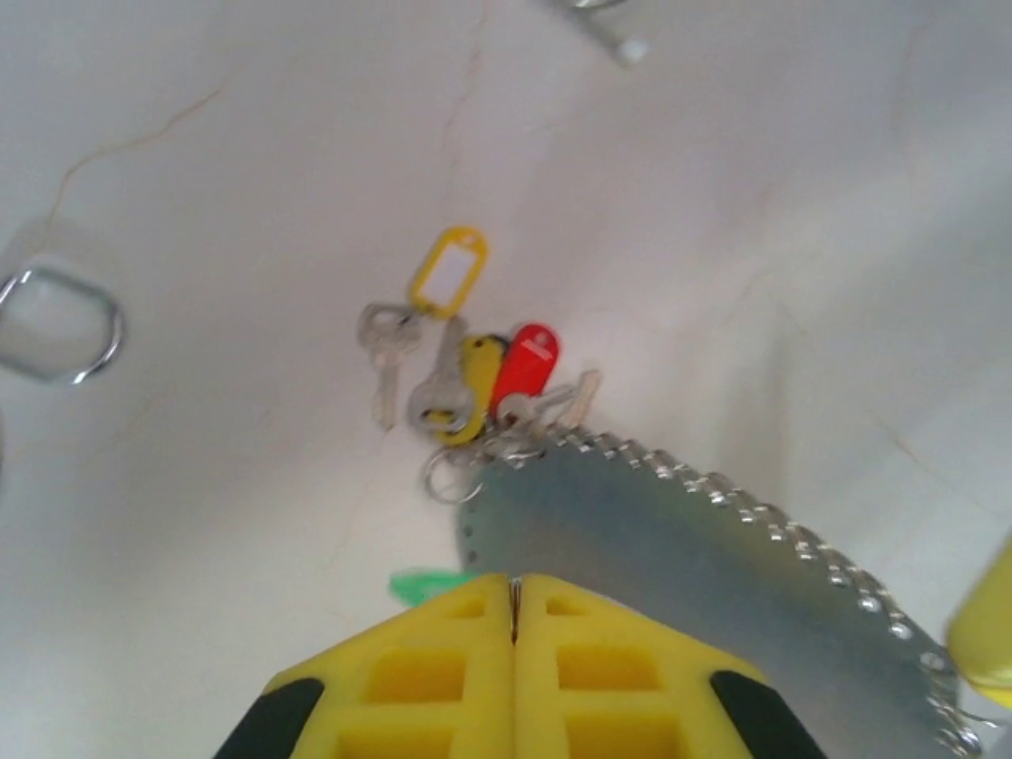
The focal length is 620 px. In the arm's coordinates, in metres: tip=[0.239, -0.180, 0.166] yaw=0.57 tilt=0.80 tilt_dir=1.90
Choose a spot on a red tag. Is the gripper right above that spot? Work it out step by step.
Red tag: at (532, 354)
Going straight down, the gripper lands at: (422, 597)
Offset right in the image ≈ 0.042 m
Offset up in the image ≈ 0.097 m
Image right, in the arm's axes = (cos(yaw), sin(yaw)) = (cos(0.57), sin(0.57)) = (0.842, 0.540)
Image up, in the arm's axes = (-sin(yaw), cos(yaw)) = (-0.540, 0.842)
Move = offset right · image right + offset up · image up = 0.042 · (0.842, 0.540) + 0.097 · (-0.540, 0.842) = (-0.017, 0.104) m
Target = tip + move = (0.239, -0.180) + (-0.017, 0.104) = (0.222, -0.076) m
Length of the move = √((-0.017)² + 0.104²) = 0.105 m
Lined up (within 0.02 m)? 0.105 ≥ 0.02, so no
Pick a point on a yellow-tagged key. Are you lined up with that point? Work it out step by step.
Yellow-tagged key: at (448, 275)
Going straight down, the gripper lands at: (422, 597)
Offset right in the image ≈ 0.006 m
Offset up in the image ≈ 0.133 m
Image right, in the arm's axes = (cos(yaw), sin(yaw)) = (cos(0.57), sin(0.57)) = (0.842, 0.540)
Image up, in the arm's axes = (-sin(yaw), cos(yaw)) = (-0.540, 0.842)
Move = offset right · image right + offset up · image up = 0.006 · (0.842, 0.540) + 0.133 · (-0.540, 0.842) = (-0.067, 0.115) m
Target = tip + move = (0.239, -0.180) + (-0.067, 0.115) = (0.172, -0.065) m
Length of the move = √((-0.067)² + 0.115²) = 0.133 m
Lined up (within 0.02 m)? 0.133 ≥ 0.02, so no
